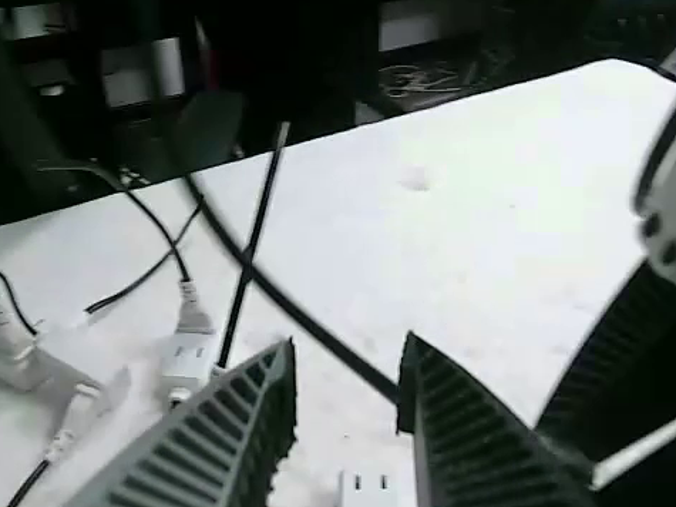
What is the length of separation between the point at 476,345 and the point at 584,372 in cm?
25.1

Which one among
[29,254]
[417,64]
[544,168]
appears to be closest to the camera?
[29,254]

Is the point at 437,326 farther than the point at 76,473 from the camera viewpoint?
Yes

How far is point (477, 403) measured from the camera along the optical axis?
110mm

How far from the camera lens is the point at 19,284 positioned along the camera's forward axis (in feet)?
1.46

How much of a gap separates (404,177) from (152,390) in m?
0.29

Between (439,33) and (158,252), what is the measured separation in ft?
8.31

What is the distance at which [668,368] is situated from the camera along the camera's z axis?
5.08 inches

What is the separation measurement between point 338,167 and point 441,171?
9.2cm

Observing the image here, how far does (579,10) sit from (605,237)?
2.43 m

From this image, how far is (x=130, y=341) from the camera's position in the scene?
400mm

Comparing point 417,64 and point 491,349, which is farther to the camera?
point 417,64

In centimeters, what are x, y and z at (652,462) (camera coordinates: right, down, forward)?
(5.3, 3.5, 11.1)

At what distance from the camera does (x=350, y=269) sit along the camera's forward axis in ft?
1.49

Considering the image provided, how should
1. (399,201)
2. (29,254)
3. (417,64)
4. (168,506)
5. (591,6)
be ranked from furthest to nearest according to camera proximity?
1. (417,64)
2. (591,6)
3. (399,201)
4. (29,254)
5. (168,506)

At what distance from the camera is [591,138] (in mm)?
613

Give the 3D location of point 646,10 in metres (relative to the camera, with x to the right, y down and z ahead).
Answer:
(1.109, -0.872, 2.297)

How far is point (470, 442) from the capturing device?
10.2 centimetres

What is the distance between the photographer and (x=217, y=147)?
2.748 ft

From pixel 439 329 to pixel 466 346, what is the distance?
0.02m

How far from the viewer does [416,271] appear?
454mm

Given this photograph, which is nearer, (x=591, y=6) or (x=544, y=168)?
(x=544, y=168)

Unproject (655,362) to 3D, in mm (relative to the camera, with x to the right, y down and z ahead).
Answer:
(63, 22, 130)
